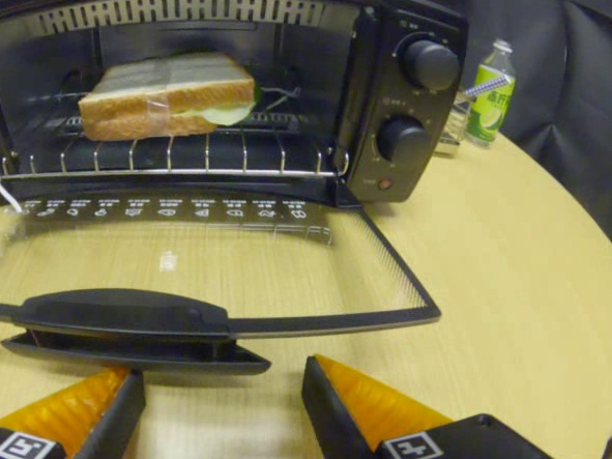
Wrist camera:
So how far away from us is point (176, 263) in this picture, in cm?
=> Its depth is about 18.4 centimeters.
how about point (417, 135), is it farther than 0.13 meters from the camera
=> yep
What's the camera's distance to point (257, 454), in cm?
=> That's 11.5 centimeters.
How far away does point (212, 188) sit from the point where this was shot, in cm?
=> That's 20.9 centimeters.
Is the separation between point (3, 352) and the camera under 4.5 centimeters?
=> nope
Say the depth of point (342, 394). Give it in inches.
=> Estimated at 4.5 inches.
